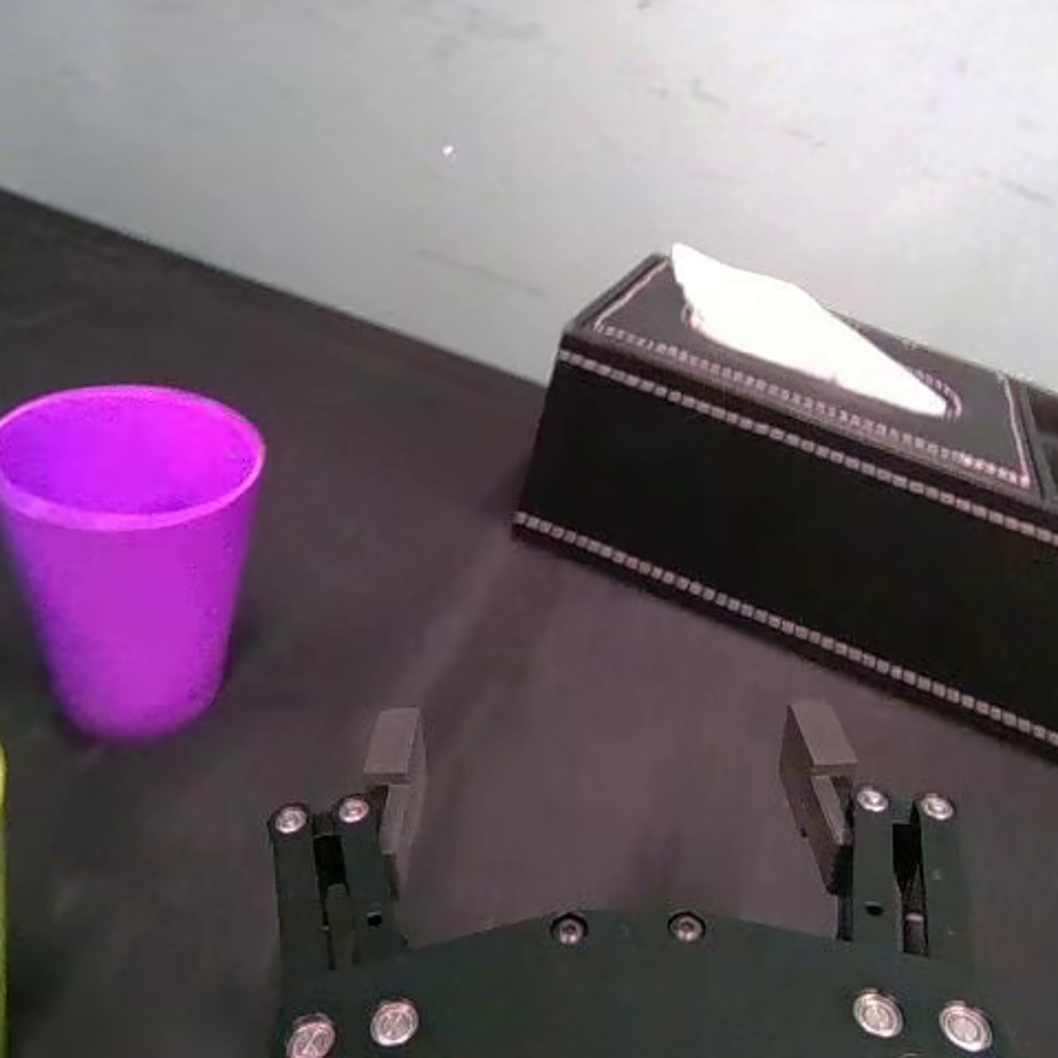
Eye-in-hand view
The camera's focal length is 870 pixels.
1. how far away is the tissue box near (1017, 560) from the purple cup near (122, 486)
A rough figure will do. Answer in a sentence.
distance from the purple cup near (122, 486) to the tissue box near (1017, 560) is roughly 283 millimetres
2. Can I get the width of the purple cup? A rough figure will do. Answer in a sentence.
For the purple cup, the width is 57 millimetres.
3. Figure out the length of the purple cup. A rough figure will do. Answer in a sentence.
In the real world, the longest dimension of the purple cup is about 93 millimetres.
